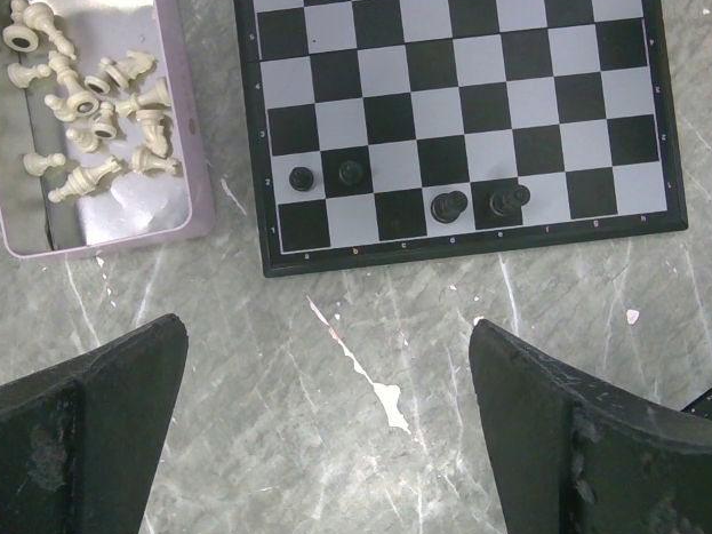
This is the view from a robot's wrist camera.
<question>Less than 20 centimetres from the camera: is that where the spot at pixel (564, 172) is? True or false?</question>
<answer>False</answer>
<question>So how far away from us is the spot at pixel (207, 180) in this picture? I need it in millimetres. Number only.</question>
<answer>329</answer>
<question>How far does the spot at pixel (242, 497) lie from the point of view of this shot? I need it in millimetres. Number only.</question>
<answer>338</answer>
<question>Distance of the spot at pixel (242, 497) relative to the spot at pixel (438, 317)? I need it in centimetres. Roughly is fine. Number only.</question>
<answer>18</answer>
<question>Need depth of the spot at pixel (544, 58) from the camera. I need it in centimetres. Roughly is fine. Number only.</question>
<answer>33</answer>
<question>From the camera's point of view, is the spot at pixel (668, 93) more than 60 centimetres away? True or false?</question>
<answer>False</answer>
